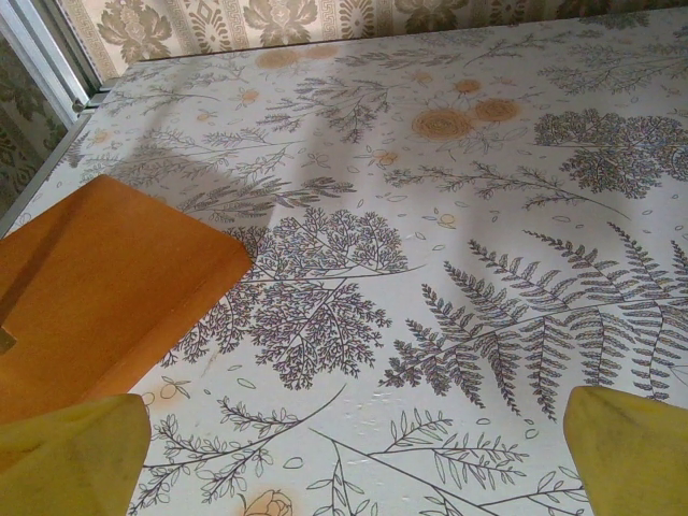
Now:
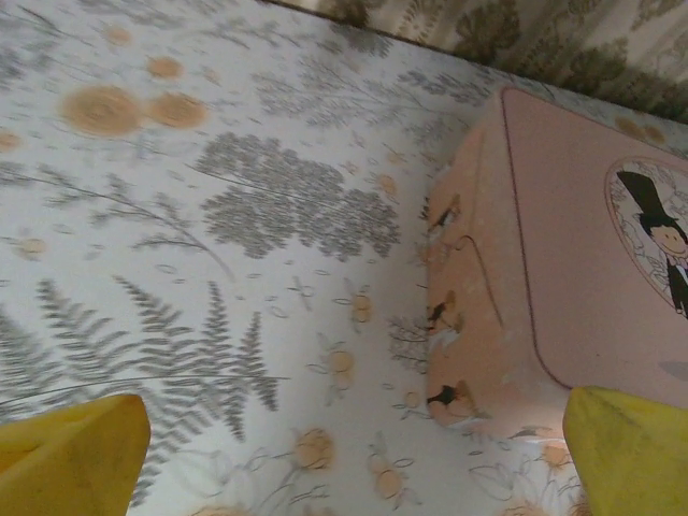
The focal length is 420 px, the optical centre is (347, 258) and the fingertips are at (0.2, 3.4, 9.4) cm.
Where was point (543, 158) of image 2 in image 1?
out of view
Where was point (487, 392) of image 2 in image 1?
out of view
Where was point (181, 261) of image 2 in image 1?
[571, 211]
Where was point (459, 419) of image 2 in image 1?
out of view
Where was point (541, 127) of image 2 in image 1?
out of view
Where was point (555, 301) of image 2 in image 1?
out of view
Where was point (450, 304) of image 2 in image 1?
out of view
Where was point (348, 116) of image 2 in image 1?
[647, 76]
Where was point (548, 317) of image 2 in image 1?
out of view
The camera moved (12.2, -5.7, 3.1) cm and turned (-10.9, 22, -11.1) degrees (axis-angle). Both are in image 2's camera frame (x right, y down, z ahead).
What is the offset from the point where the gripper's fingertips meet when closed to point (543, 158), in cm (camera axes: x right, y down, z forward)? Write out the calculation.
In image 1: out of view, so can't triangulate
Estimated depth ≈ 21.5 cm
Right of the camera = (x − centre x) × depth / focal length = (543 − 347) × 21.5 / 420 = 10.0 cm
Down from the camera = (y − centre y) × depth / focal length = (158 − 258) × 21.5 / 420 = -5.1 cm
Offset = (right, down, depth) − fingertips = (10.0, -5.1, 21.5) − (0.2, 3.4, 9.4) = (9.8, -8.5, 12.1) cm
Would closing now pinch that exact spot? no
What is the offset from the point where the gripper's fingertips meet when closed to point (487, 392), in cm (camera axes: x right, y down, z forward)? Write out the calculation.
In image 1: out of view, so can't triangulate
Estimated depth ≈ 17.8 cm
Right of the camera = (x − centre x) × depth / focal length = (487 − 347) × 17.8 / 420 = 5.9 cm
Down from the camera = (y − centre y) × depth / focal length = (392 − 258) × 17.8 / 420 = 5.7 cm
Offset = (right, down, depth) − fingertips = (5.9, 5.7, 17.8) − (0.2, 3.4, 9.4) = (5.7, 2.3, 8.4) cm
Would closing now pinch that exact spot? no
